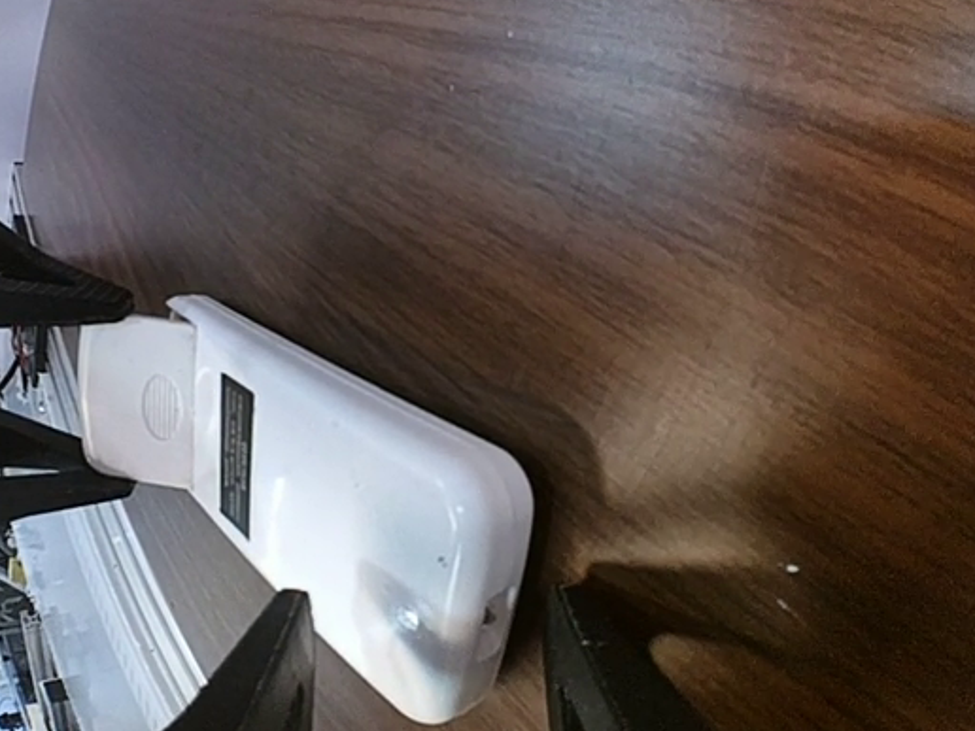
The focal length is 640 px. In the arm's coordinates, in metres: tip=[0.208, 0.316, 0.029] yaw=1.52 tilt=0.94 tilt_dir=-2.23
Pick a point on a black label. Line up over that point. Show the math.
Black label: at (235, 395)
Spot straight below the gripper: (429, 620)
Error right in the picture ≈ -0.062 m
Error up in the picture ≈ 0.032 m
Picture right, in the arm's axes = (cos(yaw), sin(yaw)) = (cos(1.52), sin(1.52)) = (0.051, 0.999)
Picture up, in the arm's axes = (-sin(yaw), cos(yaw)) = (-0.999, 0.051)
Move = error right · picture right + error up · picture up = -0.062 · (0.051, 0.999) + 0.032 · (-0.999, 0.051) = (-0.035, -0.060) m
Target = tip + move = (0.208, 0.316) + (-0.035, -0.060) = (0.173, 0.256) m
Distance to move = √((-0.035)² + (-0.060)²) = 0.069 m
Lined up to begin with (within 0.02 m)? 0.069 ≥ 0.02, so no
